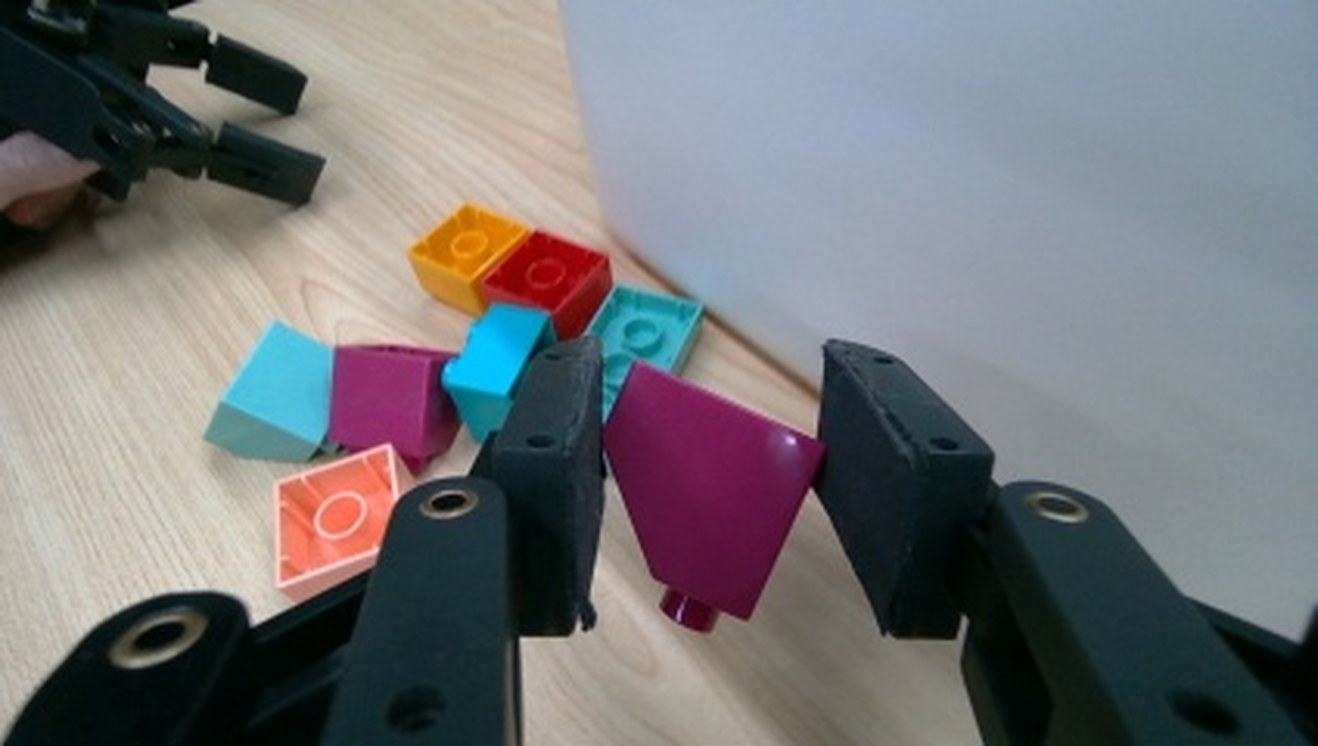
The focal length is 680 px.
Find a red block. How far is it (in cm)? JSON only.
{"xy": [551, 278], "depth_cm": 23.0}
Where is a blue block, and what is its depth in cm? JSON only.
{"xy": [271, 411], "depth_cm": 19.4}
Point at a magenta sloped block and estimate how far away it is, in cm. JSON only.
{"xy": [716, 467], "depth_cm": 9.6}
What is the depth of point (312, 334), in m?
0.245
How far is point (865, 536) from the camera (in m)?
0.086
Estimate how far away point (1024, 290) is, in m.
0.123
